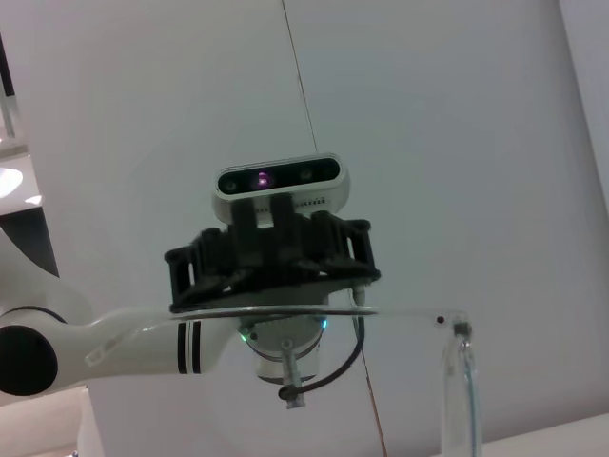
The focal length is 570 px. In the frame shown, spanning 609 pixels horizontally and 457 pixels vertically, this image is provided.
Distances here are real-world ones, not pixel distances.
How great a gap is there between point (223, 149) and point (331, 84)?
173mm

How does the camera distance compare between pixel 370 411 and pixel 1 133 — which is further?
pixel 1 133

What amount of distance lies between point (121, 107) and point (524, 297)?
62.0 cm

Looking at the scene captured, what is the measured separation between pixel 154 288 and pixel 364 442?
0.37 m

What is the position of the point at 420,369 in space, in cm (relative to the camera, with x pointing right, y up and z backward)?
(15.6, -20.0, -82.6)

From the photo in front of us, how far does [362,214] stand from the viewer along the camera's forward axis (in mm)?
808

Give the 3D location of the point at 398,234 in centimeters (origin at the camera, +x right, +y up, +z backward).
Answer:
(12.3, -0.7, -81.2)

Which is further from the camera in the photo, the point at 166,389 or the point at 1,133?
the point at 1,133

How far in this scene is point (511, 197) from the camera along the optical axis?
808mm

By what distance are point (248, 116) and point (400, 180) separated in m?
0.23

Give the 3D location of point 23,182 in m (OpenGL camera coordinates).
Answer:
(-1.692, 0.280, -3.424)

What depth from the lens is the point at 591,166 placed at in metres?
0.80

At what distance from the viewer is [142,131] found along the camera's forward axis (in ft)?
2.61

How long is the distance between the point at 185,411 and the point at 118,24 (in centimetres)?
54.2

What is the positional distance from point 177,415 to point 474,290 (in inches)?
17.93

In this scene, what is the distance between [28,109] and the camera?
795 millimetres

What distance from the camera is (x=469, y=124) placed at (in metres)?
0.80

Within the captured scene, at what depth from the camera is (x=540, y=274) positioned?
32.16 inches

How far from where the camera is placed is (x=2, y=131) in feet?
10.70

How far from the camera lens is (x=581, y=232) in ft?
2.66
